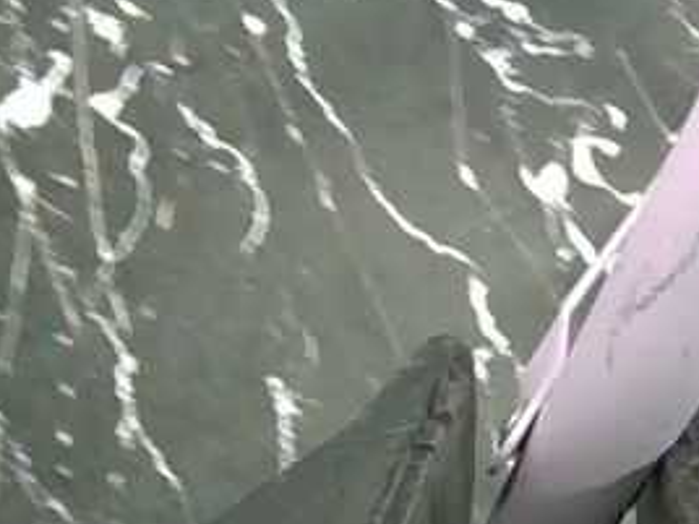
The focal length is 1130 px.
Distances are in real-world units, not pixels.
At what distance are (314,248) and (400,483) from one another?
0.17 metres

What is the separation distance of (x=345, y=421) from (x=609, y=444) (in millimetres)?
152

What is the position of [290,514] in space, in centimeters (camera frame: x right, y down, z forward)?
(-0.4, 2.0, 9.4)

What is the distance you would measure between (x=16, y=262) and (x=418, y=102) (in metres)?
0.10

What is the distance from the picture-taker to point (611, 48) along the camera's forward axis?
27.4 cm

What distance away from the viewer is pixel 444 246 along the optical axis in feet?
0.87

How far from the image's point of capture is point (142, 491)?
256mm

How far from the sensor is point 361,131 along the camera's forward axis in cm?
27.5

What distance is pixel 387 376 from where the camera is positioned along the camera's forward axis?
25.7cm

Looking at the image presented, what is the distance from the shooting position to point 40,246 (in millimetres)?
275

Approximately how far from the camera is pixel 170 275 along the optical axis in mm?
269

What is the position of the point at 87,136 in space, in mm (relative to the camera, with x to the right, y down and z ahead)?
(-59, -30, 281)

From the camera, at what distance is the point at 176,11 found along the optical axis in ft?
0.95

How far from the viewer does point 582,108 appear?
0.27 meters

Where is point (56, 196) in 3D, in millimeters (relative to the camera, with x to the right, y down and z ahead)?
(-65, -15, 278)

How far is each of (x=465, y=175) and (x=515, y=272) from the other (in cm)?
2.7

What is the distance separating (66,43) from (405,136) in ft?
0.28
